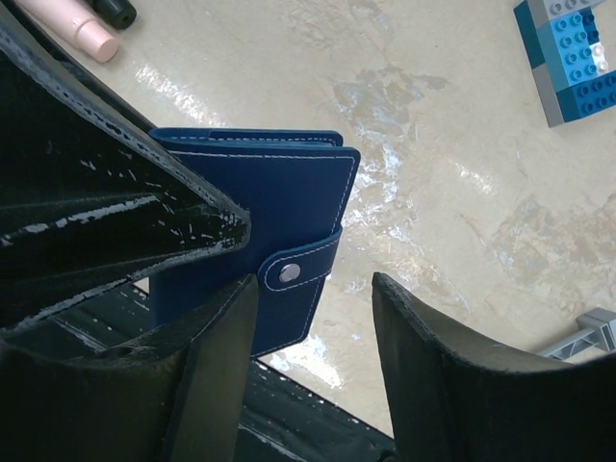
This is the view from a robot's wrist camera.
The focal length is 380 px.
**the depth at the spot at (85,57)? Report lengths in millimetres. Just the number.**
334

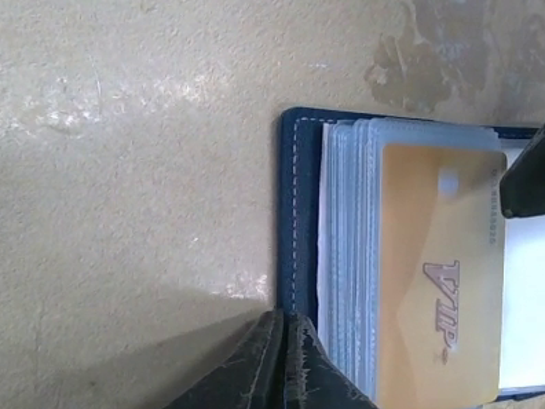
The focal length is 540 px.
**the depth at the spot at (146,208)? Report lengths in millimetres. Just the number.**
132

